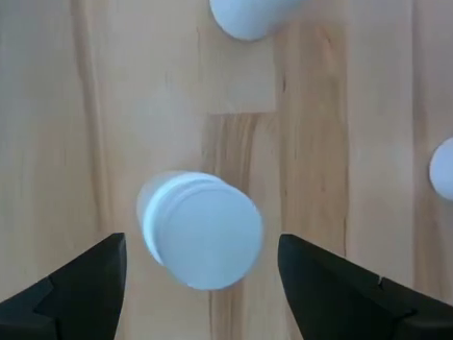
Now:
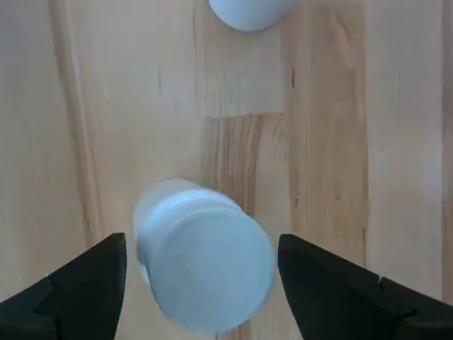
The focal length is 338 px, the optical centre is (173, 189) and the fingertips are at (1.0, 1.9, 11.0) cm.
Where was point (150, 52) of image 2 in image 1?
[159, 55]
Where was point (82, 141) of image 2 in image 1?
[97, 133]
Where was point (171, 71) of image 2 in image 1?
[177, 72]
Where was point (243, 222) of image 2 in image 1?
[236, 196]
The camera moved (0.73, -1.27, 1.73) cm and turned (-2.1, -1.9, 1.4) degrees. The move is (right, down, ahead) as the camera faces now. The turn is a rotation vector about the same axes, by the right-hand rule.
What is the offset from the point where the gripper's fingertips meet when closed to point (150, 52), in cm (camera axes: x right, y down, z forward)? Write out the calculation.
In image 1: (159, 55)
Lens distortion: small
With the camera's turn undone = (159, 55) rotated by (2.1, 1.9, -1.4) degrees = (167, 41)
Shift in x = 167 - 150 = 17 px
Pixels from centre = 167 - 173 = -6 px
Depth = (focal length × move right - pixels from centre × move ahead) / shift = (338 × 0.73 - (-6) × 1.73) / 17 = (246.74 - (-10.38)) / 17 = 257.12 / 17 = 15.1 cm
Right of the camera = (x - centre x) × depth / focal length = (150 - 173) × 15.1 / 338 = -1.0 cm
Down from the camera = (y - centre y) × depth / focal length = (52 - 189) × 15.1 / 338 = -6.1 cm
From the fingertips = (right, down, depth) - fingertips = (-1.0, -6.1, 15.1) - (1.0, 1.9, 11.0) = (-2.0, -8.0, 4.1) cm
If I closed now, would that point be between the fingertips? no
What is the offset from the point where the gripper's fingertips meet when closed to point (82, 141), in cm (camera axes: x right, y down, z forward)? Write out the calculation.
In image 1: (97, 133)
Lens distortion: small
With the camera's turn undone = (97, 133) rotated by (2.1, 1.9, -1.4) degrees = (107, 122)
Shift in x = 107 - 82 = 25 px
Pixels from centre = 107 - 173 = -66 px
Depth = (focal length × move right - pixels from centre × move ahead) / shift = (338 × 0.73 - (-66) × 1.73) / 25 = (246.74 - (-114.18)) / 25 = 360.92 / 25 = 14.4 cm
Right of the camera = (x - centre x) × depth / focal length = (82 - 173) × 14.4 / 338 = -3.9 cm
Down from the camera = (y - centre y) × depth / focal length = (141 - 189) × 14.4 / 338 = -2.0 cm
From the fingertips = (right, down, depth) - fingertips = (-3.9, -2.0, 14.4) - (1.0, 1.9, 11.0) = (-4.9, -3.9, 3.4) cm
If I closed now, would that point be between the fingertips? no
